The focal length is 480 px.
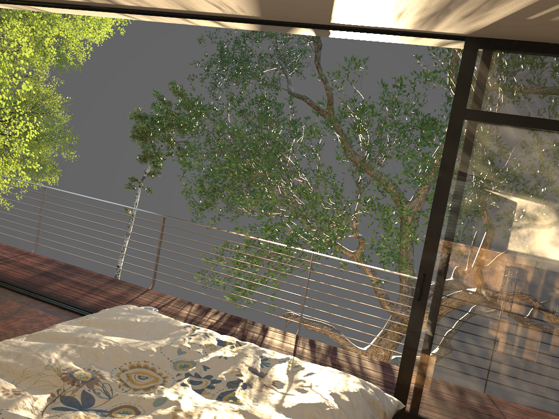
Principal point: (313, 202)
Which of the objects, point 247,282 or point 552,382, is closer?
point 552,382

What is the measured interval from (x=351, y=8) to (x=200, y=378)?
1956 mm

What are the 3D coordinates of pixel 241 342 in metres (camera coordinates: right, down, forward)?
(-0.37, 0.71, 2.45)

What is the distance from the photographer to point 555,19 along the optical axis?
2.16 metres

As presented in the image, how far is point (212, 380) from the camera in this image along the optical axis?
201cm

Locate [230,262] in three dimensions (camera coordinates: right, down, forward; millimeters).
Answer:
(-1509, 1093, 8805)

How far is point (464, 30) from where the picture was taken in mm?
2756

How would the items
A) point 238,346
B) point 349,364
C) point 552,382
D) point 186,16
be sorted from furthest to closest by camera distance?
point 349,364
point 186,16
point 552,382
point 238,346

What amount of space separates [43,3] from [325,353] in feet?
12.4

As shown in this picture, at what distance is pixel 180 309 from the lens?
4.52m

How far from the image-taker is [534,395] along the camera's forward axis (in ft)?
9.24

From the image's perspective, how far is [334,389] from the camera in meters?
2.05

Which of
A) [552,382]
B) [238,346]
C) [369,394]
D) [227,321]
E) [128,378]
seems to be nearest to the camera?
[128,378]

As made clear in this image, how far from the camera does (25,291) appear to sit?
4.23 meters

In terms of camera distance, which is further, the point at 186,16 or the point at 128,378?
the point at 186,16

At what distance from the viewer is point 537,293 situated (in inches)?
111

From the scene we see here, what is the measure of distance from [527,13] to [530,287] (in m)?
1.54

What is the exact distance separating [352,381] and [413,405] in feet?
3.58

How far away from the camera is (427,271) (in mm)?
3013

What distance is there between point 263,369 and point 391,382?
184 centimetres

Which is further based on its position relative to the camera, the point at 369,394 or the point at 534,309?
the point at 534,309

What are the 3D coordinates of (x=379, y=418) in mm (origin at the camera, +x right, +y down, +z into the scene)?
(286, 934, 2086)

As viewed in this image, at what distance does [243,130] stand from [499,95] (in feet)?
17.0
